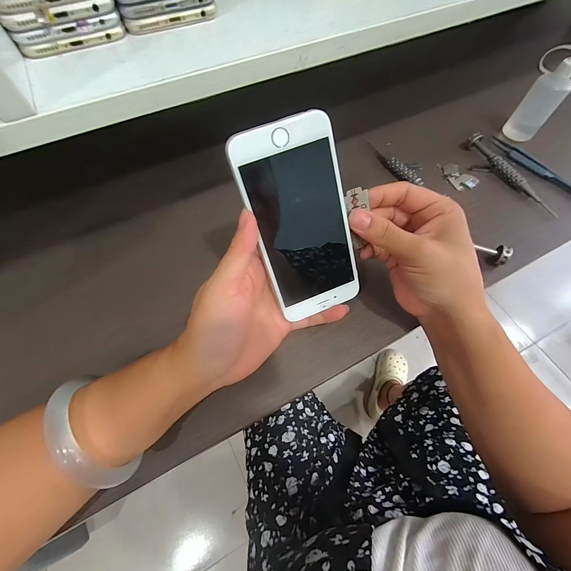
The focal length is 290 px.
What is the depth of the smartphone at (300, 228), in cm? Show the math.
Edges: (270, 122), (331, 308)
Physical size across the view ~ 13.5 cm
Size in the image = sqrt((331 - 270)**2 + (308 - 122)**2) = 196 px
Depth = focal length * physical size / size in the image = 290 * 13.5 / 196 = 20.0 cm
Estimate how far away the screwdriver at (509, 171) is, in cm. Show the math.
Edges: (470, 136), (556, 217)
Physical size across the view ~ 13.4 cm
Size in the image = sqrt((556 - 470)**2 + (217 - 136)**2) = 118 px
Depth = focal length * physical size / size in the image = 290 * 13.4 / 118 = 32.9 cm
